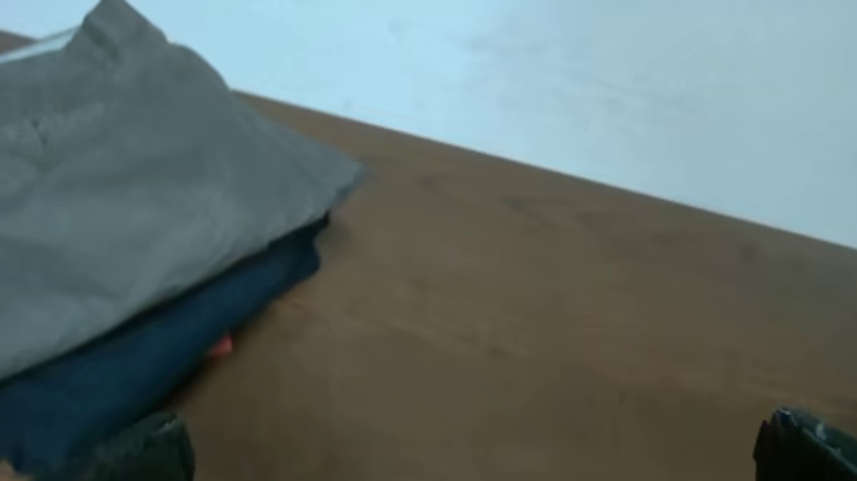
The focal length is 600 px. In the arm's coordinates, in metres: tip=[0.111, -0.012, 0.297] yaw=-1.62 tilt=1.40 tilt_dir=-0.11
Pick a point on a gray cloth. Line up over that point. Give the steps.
Gray cloth: pixel (89, 175)
Where the gripper would land: below the picture
Gap right in the picture ≈ -0.196 m
Gap up in the picture ≈ 0.260 m
Picture right, in the arm's axes = (cos(yaw), sin(yaw)) = (cos(-1.62), sin(-1.62)) = (-0.049, -0.999)
Picture up, in the arm's axes = (-sin(yaw), cos(yaw)) = (0.999, -0.049)
Move = gap right * picture right + gap up * picture up = -0.196 * (-0.049, -0.999) + 0.260 * (0.999, -0.049) = (0.269, 0.183) m
Target = tip + move = (0.111, -0.012) + (0.269, 0.183) = (0.380, 0.171) m
Length of the move = sqrt(0.269^2 + 0.183^2) = 0.325 m
Lined up before the move (within 0.02 m)? 0.325 >= 0.02, so no
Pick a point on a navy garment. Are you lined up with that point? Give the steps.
Navy garment: pixel (43, 415)
Where the gripper would land: below the picture
Gap right in the picture ≈ -0.162 m
Gap up in the picture ≈ 0.136 m
Picture right, in the arm's axes = (cos(yaw), sin(yaw)) = (cos(-1.62), sin(-1.62)) = (-0.049, -0.999)
Picture up, in the arm's axes = (-sin(yaw), cos(yaw)) = (0.999, -0.049)
Move = gap right * picture right + gap up * picture up = -0.162 * (-0.049, -0.999) + 0.136 * (0.999, -0.049) = (0.144, 0.155) m
Target = tip + move = (0.111, -0.012) + (0.144, 0.155) = (0.255, 0.143) m
Length of the move = sqrt(0.144^2 + 0.155^2) = 0.212 m
Lined up (within 0.02 m)? 0.212 >= 0.02, so no
